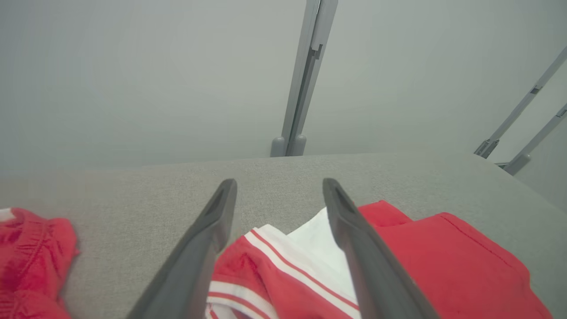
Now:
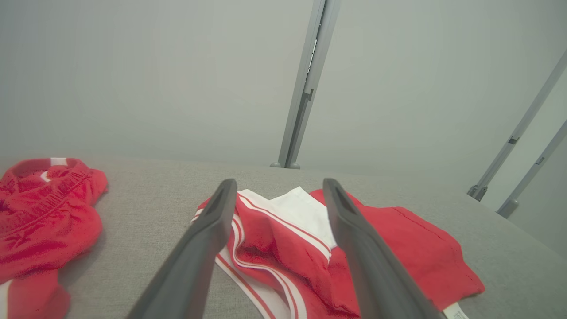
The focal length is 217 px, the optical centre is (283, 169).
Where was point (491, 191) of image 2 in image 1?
[502, 144]
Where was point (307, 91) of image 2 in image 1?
[315, 47]
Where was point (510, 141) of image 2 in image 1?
[532, 91]
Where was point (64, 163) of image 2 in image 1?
[10, 216]
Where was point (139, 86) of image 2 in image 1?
[94, 60]
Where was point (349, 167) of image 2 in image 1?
[360, 133]
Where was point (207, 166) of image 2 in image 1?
[205, 177]
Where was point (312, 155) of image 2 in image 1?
[320, 123]
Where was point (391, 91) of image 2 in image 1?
[416, 39]
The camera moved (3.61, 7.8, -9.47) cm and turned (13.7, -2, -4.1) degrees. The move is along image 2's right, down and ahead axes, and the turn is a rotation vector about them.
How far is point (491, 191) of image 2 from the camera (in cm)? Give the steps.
Same point in image 1: (502, 144)
Lens distortion: too large to triangulate
Estimated depth ≈ 96.0 cm
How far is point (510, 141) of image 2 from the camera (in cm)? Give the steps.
Same point in image 1: (532, 91)
Lens distortion: too large to triangulate
Estimated depth ≈ 88.2 cm
